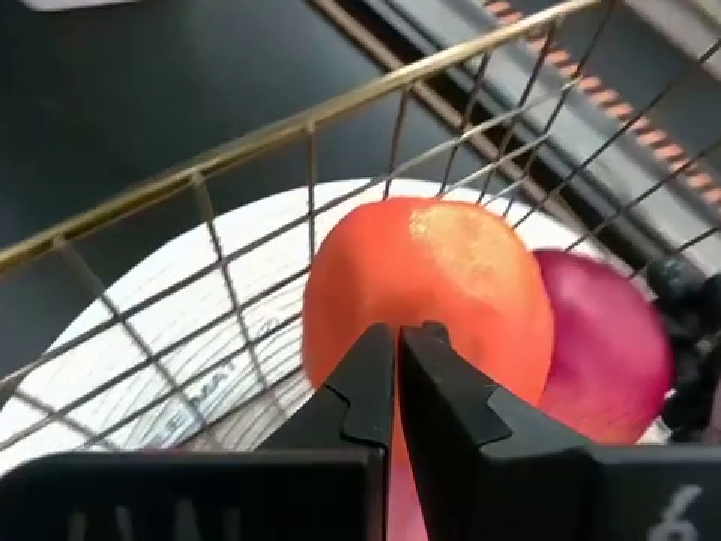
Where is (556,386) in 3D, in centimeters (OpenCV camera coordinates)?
(6.2, 3.7, 15.6)

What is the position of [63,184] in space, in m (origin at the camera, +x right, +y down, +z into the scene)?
(-0.138, -0.040, 0.225)

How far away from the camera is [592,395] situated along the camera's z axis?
0.510 ft

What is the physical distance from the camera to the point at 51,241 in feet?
0.298

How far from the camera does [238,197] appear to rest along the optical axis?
0.239m

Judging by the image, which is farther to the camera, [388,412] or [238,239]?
[238,239]

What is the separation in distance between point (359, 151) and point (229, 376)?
13.4 centimetres

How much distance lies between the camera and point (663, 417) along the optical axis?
0.573 feet

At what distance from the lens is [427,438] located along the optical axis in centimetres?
7.9

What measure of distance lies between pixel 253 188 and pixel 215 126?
4.1 cm

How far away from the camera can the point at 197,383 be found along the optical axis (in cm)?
20.4

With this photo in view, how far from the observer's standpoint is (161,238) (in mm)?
224

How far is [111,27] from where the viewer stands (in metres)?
0.261

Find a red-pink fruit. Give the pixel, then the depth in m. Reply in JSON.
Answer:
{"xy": [607, 353], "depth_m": 0.158}

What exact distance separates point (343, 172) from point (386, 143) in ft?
0.103

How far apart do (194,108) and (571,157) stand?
205mm

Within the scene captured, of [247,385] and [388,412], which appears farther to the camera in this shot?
[247,385]
